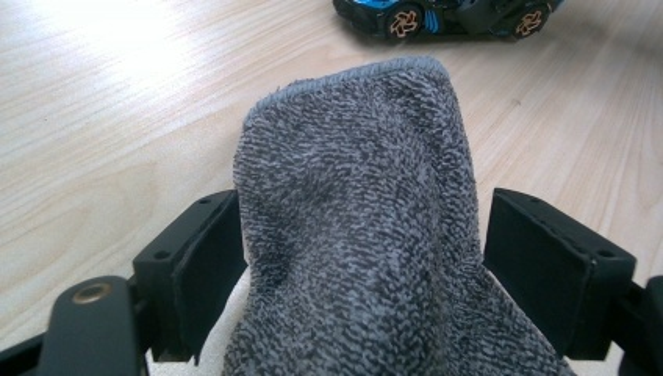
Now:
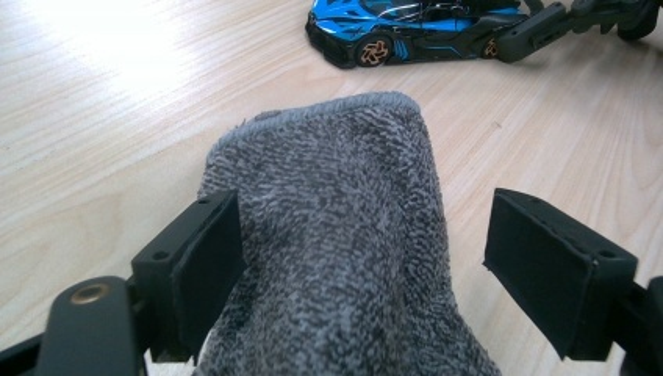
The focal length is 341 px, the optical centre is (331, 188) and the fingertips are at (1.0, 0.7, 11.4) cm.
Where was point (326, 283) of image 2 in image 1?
[373, 229]
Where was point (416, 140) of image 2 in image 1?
[449, 102]
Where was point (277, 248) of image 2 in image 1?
[318, 204]
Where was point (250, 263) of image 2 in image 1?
[289, 222]
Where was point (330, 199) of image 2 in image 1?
[372, 153]
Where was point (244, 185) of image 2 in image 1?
[285, 144]
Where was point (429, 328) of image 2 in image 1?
[461, 286]
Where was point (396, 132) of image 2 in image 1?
[430, 94]
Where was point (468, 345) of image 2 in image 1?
[501, 300]
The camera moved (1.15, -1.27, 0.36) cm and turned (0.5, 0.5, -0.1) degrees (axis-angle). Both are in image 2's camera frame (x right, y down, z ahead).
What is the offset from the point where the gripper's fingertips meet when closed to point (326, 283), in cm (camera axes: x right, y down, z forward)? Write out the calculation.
Same point in image 1: (373, 229)
Lens distortion: small
With the camera's turn undone = (373, 229) rotated by (-0.5, -0.5, 0.1) degrees = (370, 232)
Parallax in y = 232 - 283 = -51 px
Pixels from centre = 232 - 188 = 44 px
Depth = (focal length * move down - pixels from centre * move ahead) / parallax = (341 * (-1.27) - 44 * 0.36) / (-51) = (-433.07 - 15.84) / (-51) = -448.91 / (-51) = 8.8 cm
Right of the camera = (x - centre x) * depth / focal length = (326 - 331) * 8.8 / 341 = -0.1 cm
Down from the camera = (y - centre y) * depth / focal length = (283 - 188) * 8.8 / 341 = 2.5 cm
Offset = (right, down, depth) - fingertips = (-0.1, 2.5, 8.8) - (1.0, 0.7, 11.4) = (-1.1, 1.8, -2.6) cm
Would the fingertips close on that exact spot? maybe
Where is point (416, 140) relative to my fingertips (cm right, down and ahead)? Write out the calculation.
Same point in image 1: (449, 102)
Lens distortion: small
With the camera's turn undone = (449, 102) rotated by (-0.5, -0.5, 0.1) degrees = (446, 106)
Parallax in y = 106 - 140 = -34 px
Pixels from centre = 106 - 188 = -82 px
Depth = (focal length * move down - pixels from centre * move ahead) / parallax = (341 * (-1.27) - (-82) * 0.36) / (-34) = (-433.07 - (-29.52)) / (-34) = -403.55 / (-34) = 11.9 cm
Right of the camera = (x - centre x) * depth / focal length = (416 - 331) * 11.9 / 341 = 3.0 cm
Down from the camera = (y - centre y) * depth / focal length = (140 - 188) * 11.9 / 341 = -1.7 cm
Offset = (right, down, depth) - fingertips = (3.0, -1.7, 11.9) - (1.0, 0.7, 11.4) = (2.0, -2.4, 0.5) cm
Would the fingertips close on that exact spot? no
